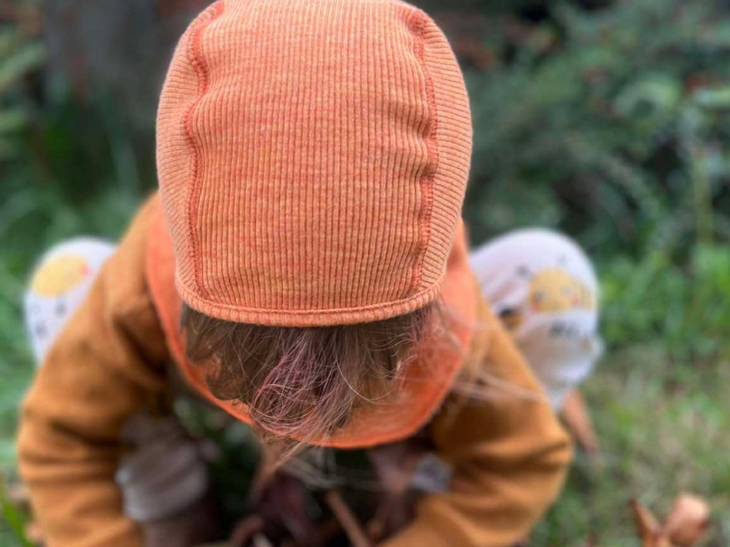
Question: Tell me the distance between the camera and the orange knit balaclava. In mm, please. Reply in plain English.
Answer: It's about 655 millimetres away.

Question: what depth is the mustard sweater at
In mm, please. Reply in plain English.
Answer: Somewhere near 842 millimetres.

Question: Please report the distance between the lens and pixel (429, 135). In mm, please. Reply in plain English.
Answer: 677 millimetres or so.

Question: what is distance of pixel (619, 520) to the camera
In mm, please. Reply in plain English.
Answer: 1003 millimetres or so.

